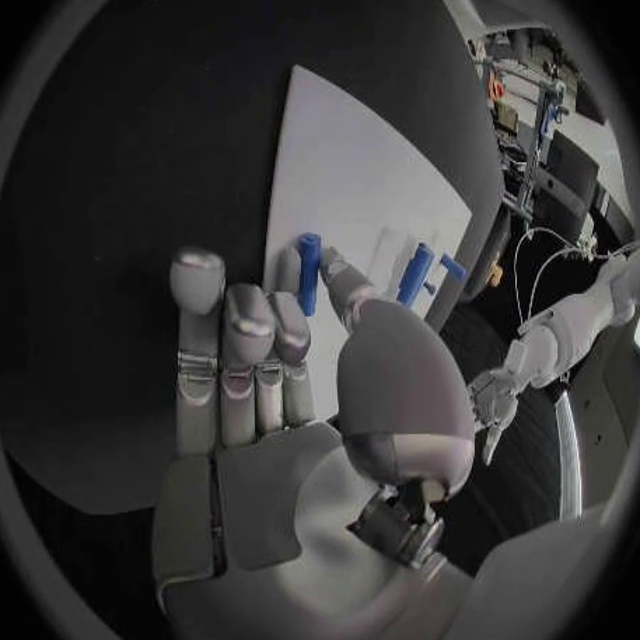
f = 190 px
How far does the camera sit from the long blue peg seen at x=308, y=272 in inches? Digits only.
=> 4.8
How far does the camera sit from point x=269, y=149 in inches? Digits only.
=> 3.3
How far does the camera sit from point x=391, y=142 in inches? Digits only.
=> 4.6
How far does the camera sit from point x=436, y=308 in inches? Digits only.
=> 17.9
How far does the camera sit from point x=144, y=338 in inches? Digits only.
=> 3.6
How far does the camera sit from point x=296, y=248 in inches? Digits only.
=> 4.9
distance from point x=296, y=248 to point x=269, y=149 in inches? Digits only.
=> 2.1
